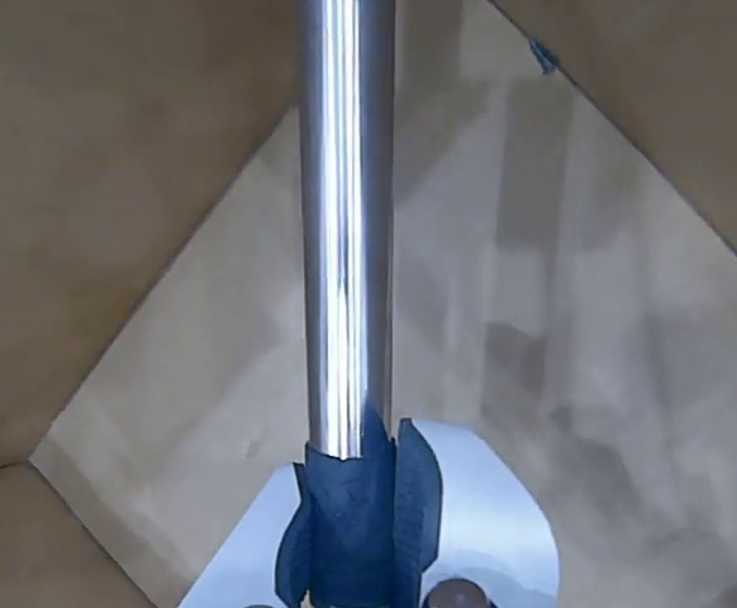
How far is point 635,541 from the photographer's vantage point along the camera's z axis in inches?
7.43

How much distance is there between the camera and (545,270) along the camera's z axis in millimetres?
201

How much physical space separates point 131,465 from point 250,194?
0.12 meters

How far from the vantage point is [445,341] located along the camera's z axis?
0.682 ft

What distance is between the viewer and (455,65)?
210 millimetres

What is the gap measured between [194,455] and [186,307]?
0.06 meters

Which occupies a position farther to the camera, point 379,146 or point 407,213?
point 407,213

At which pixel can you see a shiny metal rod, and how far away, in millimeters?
(343, 148), 134 millimeters

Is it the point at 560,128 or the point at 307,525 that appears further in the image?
the point at 560,128

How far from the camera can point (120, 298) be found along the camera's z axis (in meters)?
0.23

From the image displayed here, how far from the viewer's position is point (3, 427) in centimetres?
23.7

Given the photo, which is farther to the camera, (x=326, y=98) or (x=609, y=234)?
(x=609, y=234)

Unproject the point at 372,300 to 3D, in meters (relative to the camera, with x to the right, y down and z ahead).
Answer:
(0.000, 0.001, 0.136)

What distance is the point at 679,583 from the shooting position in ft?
0.60

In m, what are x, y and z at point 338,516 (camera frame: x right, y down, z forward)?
(-0.007, 0.043, 0.116)

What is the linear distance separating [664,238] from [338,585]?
14.4cm

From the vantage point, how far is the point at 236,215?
0.23 metres

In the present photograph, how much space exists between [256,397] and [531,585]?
0.16 meters
